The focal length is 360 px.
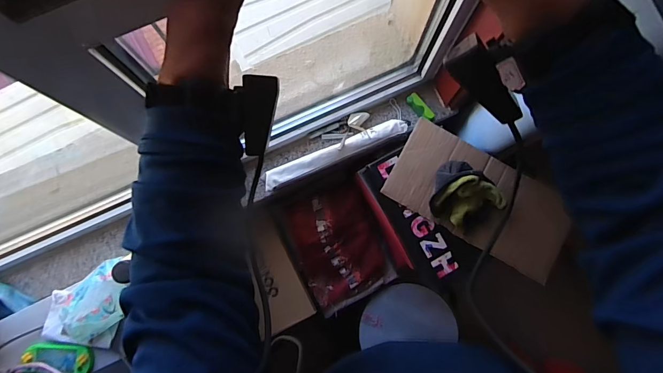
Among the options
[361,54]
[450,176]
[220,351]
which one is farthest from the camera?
[361,54]

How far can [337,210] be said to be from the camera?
961 mm

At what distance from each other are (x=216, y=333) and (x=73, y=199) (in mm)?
841

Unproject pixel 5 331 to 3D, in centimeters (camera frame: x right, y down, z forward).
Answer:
(-69.6, 30.9, 77.1)

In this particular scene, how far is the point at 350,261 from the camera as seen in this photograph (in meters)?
0.982

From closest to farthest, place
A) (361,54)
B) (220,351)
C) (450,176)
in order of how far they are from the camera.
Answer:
1. (220,351)
2. (450,176)
3. (361,54)

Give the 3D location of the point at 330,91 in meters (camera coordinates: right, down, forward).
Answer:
(-0.002, -0.230, 0.874)

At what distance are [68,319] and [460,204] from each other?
818mm

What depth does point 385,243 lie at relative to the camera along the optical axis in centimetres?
103.0

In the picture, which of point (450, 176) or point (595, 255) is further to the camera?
point (450, 176)

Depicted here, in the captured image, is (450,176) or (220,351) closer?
(220,351)

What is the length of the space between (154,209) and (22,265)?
809mm

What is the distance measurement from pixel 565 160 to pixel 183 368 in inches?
11.57

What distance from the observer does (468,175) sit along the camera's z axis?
70.9cm

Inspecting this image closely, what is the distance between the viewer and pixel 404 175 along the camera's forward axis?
749 millimetres

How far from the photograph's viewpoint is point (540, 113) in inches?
10.17

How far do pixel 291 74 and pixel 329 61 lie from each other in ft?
0.336

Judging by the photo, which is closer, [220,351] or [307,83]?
[220,351]

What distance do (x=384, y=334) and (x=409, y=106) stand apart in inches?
24.94

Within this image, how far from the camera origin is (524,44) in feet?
0.766

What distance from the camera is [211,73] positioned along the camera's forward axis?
29.2 centimetres

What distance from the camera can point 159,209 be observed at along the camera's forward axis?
276 mm

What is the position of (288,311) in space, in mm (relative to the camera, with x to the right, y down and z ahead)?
(-112, 324, 939)
